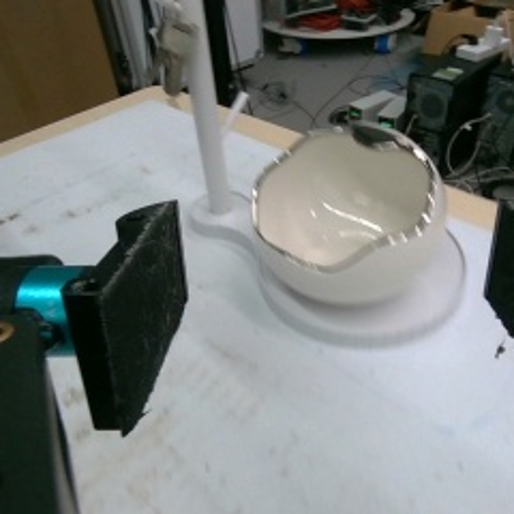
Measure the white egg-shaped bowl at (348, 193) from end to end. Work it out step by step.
True size ~ 12.7 cm
Endpoints: (253, 218), (443, 209)
Apparent size = sqrt((443 - 253)**2 + (218 - 209)**2) = 190 px
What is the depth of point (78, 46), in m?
1.78
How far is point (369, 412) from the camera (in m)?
0.29
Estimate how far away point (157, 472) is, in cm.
26.3
